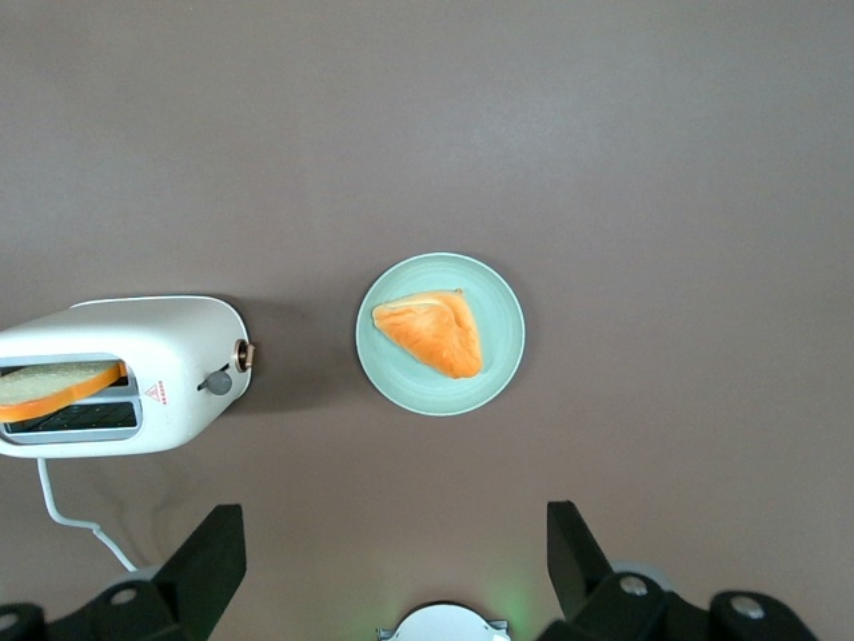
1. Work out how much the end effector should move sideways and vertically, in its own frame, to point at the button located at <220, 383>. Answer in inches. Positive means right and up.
(-7.8, -2.0)
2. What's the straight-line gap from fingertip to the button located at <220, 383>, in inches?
15.6
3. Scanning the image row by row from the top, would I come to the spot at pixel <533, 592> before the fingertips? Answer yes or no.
no
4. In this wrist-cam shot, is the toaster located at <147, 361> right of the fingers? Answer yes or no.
no
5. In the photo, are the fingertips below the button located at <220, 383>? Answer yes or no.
yes
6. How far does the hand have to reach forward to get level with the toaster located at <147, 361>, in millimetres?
316
